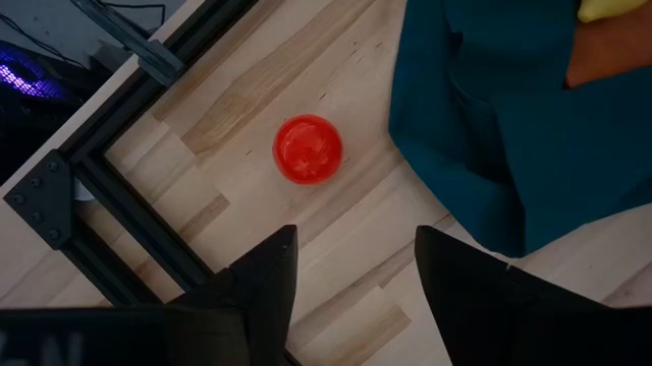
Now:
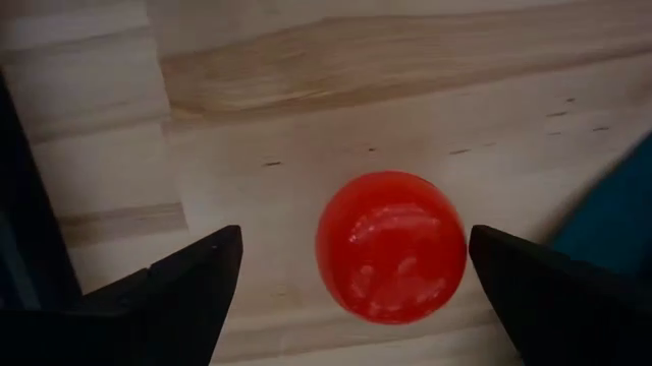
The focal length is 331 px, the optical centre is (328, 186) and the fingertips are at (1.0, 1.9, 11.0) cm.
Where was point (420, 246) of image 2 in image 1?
[311, 138]
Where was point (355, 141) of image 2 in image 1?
[275, 120]
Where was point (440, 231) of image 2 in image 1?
[317, 129]
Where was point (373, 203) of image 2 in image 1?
[284, 132]
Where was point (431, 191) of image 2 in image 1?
[309, 116]
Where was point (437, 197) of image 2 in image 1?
[312, 117]
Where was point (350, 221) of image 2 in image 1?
[280, 144]
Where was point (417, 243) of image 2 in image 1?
[309, 137]
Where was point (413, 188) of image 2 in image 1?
[298, 119]
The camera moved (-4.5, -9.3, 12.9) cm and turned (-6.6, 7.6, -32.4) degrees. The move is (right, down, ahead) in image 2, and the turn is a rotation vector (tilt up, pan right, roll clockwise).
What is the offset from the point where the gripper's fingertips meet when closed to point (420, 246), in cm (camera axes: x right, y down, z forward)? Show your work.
Match in image 1: (311, 138)
Lens distortion: small
Corrected for the turn = (311, 138) rotated by (6.6, -7.6, 32.4) degrees = (308, 85)
Parallax in y = 85 - 246 = -161 px
Pixels from centre = 85 - 186 = -101 px
Depth = (focal length * move down - pixels from centre * move ahead) / parallax = (331 * (-9.3) - (-101) * 12.9) / (-161) = (-3078.3 - (-1302.9)) / (-161) = -1775.4 / (-161) = 11.0 cm
Right of the camera = (x - centre x) * depth / focal length = (420 - 328) * 11.0 / 331 = 3.1 cm
Down from the camera = (y - centre y) * depth / focal length = (246 - 186) * 11.0 / 331 = 2.0 cm
From the fingertips = (right, down, depth) - fingertips = (3.1, 2.0, 11.0) - (1.0, 1.9, 11.0) = (2.1, 0.1, 0.0) cm
Between the fingers? maybe
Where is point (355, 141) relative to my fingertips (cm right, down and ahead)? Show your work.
Match in image 1: (275, 120)
Lens distortion: small
Corrected for the turn = (275, 120) rotated by (6.6, -7.6, 32.4) degrees = (286, 47)
Parallax in y = 47 - 141 = -94 px
Pixels from centre = 47 - 186 = -139 px
Depth = (focal length * move down - pixels from centre * move ahead) / parallax = (331 * (-9.3) - (-139) * 12.9) / (-94) = (-3078.3 - (-1793.1)) / (-94) = -1285.2 / (-94) = 13.7 cm
Right of the camera = (x - centre x) * depth / focal length = (355 - 328) * 13.7 / 331 = 1.1 cm
Down from the camera = (y - centre y) * depth / focal length = (141 - 186) * 13.7 / 331 = -1.9 cm
From the fingertips = (right, down, depth) - fingertips = (1.1, -1.9, 13.7) - (1.0, 1.9, 11.0) = (0.1, -3.8, 2.7) cm
Between the fingers? no
